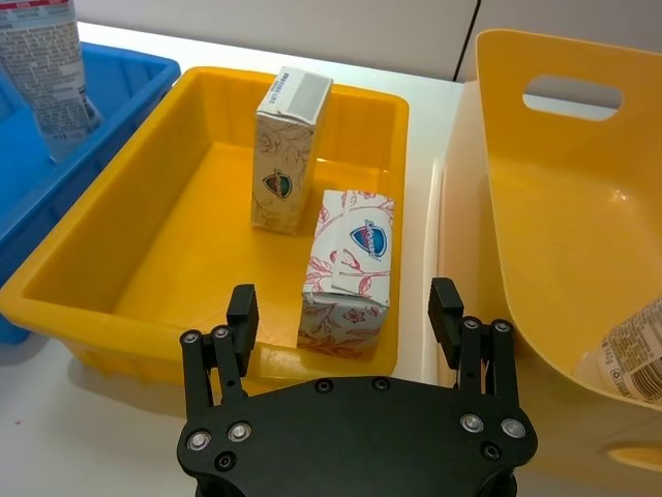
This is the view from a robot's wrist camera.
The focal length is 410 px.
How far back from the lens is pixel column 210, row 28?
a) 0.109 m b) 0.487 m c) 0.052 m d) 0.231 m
b
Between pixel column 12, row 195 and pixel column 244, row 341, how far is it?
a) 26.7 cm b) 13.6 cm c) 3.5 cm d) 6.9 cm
a
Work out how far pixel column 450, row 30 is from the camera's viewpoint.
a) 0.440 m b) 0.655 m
a
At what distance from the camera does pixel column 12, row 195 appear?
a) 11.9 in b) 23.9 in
a
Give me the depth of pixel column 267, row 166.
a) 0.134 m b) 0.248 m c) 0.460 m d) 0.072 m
b
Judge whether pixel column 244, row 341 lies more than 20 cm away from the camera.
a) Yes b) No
b
